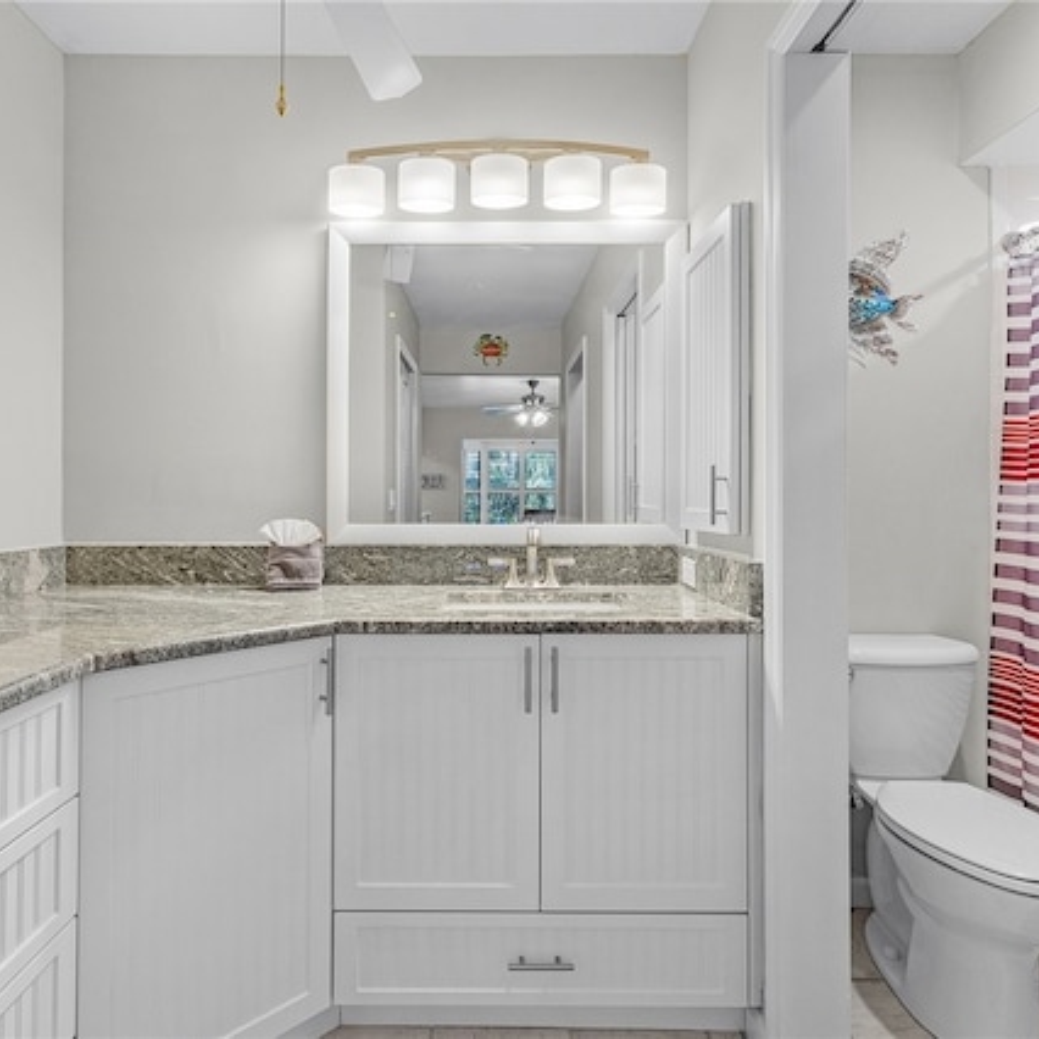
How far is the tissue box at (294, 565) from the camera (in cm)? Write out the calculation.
Edge pixels: (264, 565), (324, 565)
True size ≈ 16.0 cm
Apparent size = 324 - 264 = 60 px
Focal length ≈ 990 px
Distance from the camera = focal length * true size / apparent size = 990 * 16.0 / 60 = 264.0 cm
